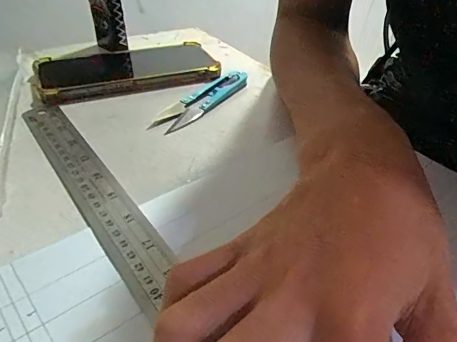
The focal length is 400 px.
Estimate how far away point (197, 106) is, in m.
0.350
